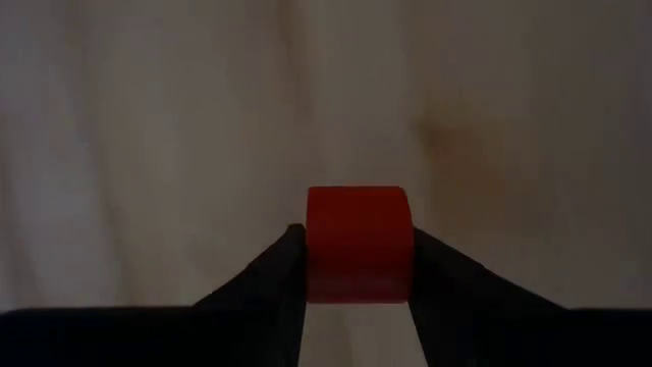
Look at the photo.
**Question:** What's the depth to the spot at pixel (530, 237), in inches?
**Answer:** 5.5 inches

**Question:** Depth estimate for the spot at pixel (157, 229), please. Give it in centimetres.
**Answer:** 18.2 centimetres

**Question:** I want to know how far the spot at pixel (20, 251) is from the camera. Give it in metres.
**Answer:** 0.208 metres

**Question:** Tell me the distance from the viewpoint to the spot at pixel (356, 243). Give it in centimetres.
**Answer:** 8.7 centimetres

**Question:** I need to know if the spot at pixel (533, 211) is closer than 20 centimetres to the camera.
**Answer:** Yes

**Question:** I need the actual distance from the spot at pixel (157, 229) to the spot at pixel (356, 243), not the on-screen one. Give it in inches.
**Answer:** 5.5 inches

